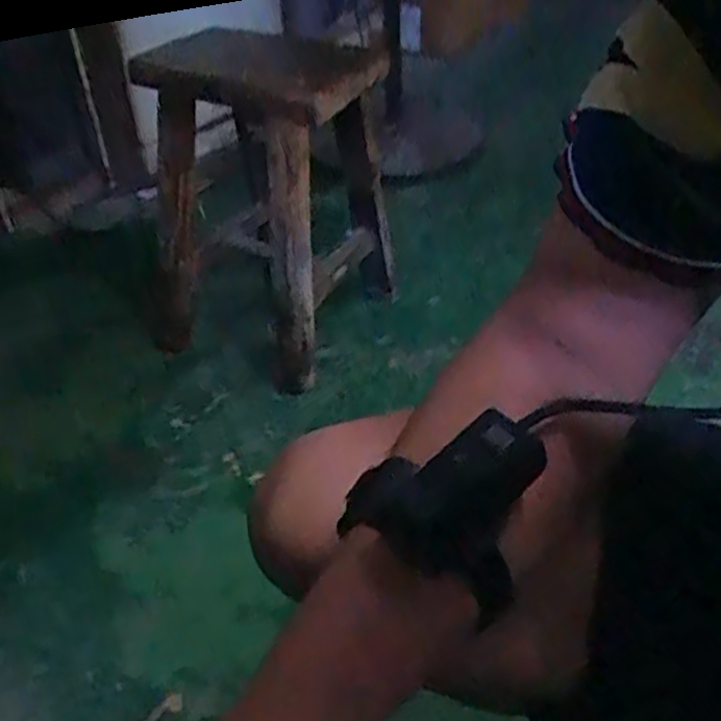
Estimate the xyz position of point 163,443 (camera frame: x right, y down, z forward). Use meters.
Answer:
(-0.277, 0.116, 1.069)

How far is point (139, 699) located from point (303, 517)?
491 mm

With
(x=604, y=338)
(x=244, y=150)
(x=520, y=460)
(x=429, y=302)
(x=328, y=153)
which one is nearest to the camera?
(x=520, y=460)

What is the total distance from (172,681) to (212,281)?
0.604 m

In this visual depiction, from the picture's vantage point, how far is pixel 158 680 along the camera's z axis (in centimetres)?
78.2

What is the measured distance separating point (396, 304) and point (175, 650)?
675 mm

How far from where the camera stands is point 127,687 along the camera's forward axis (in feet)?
2.548

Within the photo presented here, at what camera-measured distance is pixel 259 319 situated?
1.285 metres

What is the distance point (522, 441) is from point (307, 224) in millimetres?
727

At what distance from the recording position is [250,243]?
1.229 meters

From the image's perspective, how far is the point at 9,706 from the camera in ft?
2.580

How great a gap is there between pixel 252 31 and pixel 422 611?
3.989 feet

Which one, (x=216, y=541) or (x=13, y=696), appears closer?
(x=13, y=696)

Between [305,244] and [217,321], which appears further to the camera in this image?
[217,321]

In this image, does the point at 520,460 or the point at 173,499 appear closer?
the point at 520,460

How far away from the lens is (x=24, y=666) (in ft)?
2.690

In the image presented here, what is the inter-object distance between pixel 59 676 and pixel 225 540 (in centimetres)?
22.8

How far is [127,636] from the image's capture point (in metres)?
0.823

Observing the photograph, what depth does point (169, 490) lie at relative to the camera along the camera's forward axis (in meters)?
0.982

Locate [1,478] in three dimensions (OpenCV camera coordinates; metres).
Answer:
(-0.598, 0.197, 1.268)

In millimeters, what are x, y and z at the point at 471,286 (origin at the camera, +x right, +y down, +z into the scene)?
(199, -134, 1369)

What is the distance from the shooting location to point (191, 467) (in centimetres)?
101.1

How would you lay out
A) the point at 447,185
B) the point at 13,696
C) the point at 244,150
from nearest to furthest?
the point at 13,696, the point at 244,150, the point at 447,185
